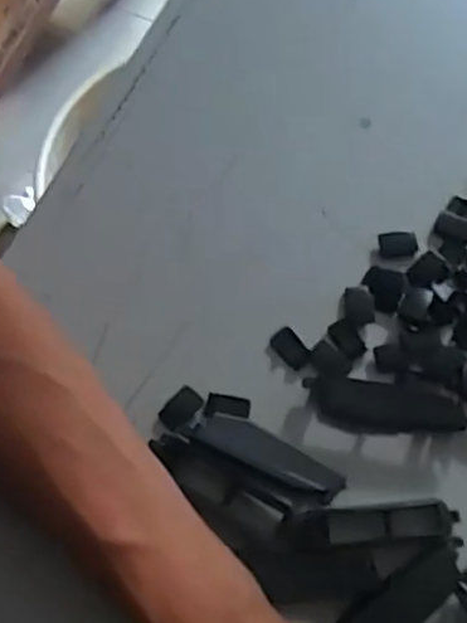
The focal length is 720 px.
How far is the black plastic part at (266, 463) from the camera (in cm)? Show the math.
Edge pixels: (200, 420), (340, 491)
Actual size ≈ 7.1 cm
Size in the image = √((340 − 200)² + (491 − 420)²) = 157 px
Depth = focal length × actual size ÷ size in the image = 720 × 7.1 ÷ 157 = 32.6 cm
